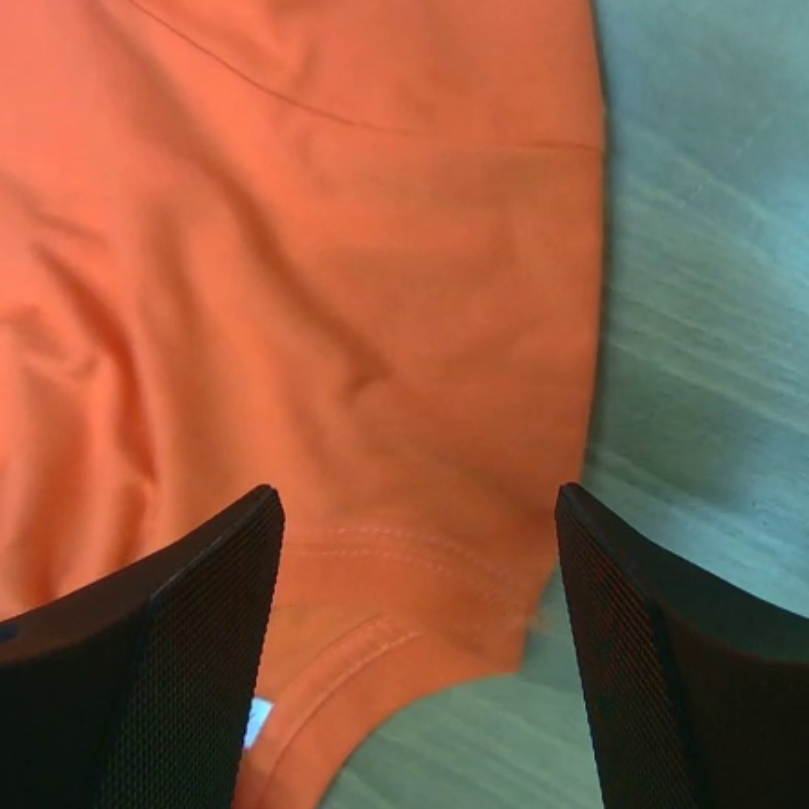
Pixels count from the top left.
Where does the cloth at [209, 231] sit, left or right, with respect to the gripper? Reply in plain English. Aligning the TCP with the cloth at [209, 231] requires a shift to the left.
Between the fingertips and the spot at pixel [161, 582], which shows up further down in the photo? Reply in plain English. The spot at pixel [161, 582] is further down in the photo.
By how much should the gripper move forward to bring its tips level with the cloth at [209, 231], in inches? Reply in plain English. The gripper's remaining advance to be level with the cloth at [209, 231] is 2.9 in.
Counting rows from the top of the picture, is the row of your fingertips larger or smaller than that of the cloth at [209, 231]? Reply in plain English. The row number is larger for the fingertips.
